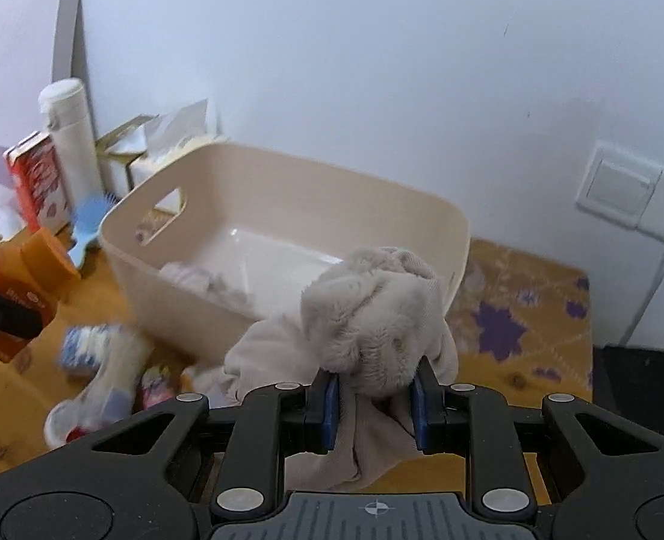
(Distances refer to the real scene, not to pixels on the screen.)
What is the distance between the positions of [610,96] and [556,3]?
0.115m

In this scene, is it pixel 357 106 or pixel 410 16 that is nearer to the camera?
pixel 410 16

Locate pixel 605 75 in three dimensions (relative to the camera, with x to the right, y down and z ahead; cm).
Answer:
(27.9, -20.5, 37.3)

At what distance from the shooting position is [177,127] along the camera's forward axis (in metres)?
0.537

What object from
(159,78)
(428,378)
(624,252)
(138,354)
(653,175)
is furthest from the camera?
(159,78)

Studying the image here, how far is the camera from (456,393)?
0.097m

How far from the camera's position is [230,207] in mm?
501

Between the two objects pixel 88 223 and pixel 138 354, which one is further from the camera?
pixel 88 223

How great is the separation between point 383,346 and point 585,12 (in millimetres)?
432

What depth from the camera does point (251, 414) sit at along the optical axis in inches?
3.38

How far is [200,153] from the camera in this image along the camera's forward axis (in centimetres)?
44.6

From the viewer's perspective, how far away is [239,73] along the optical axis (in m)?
0.546

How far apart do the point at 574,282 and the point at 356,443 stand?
482 mm

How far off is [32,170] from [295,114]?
341mm

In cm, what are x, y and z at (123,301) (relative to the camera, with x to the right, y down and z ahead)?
(-22.1, 3.2, 43.8)

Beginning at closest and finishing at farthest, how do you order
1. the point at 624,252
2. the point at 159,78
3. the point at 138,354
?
the point at 138,354 < the point at 624,252 < the point at 159,78

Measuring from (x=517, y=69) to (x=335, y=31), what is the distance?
0.688ft

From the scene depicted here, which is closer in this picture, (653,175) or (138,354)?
(138,354)

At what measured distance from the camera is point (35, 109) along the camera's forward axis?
2.099 feet

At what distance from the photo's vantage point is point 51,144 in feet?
1.491

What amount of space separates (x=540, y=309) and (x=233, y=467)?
0.467 metres

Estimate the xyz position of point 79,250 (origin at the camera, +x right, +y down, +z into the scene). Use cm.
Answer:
(-29.7, -2.2, 46.8)

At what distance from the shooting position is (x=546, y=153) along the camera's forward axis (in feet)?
1.481
